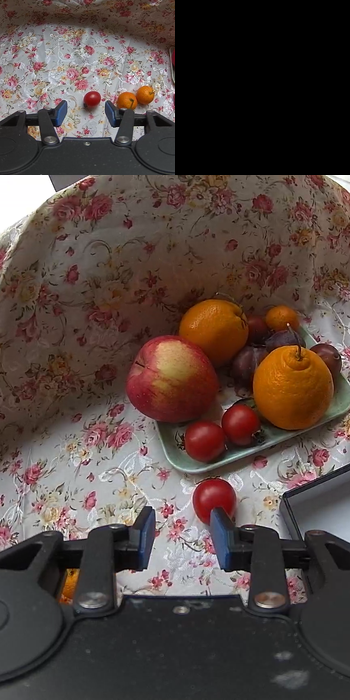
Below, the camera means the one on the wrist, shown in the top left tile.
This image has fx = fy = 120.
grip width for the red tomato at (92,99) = 3 centimeters
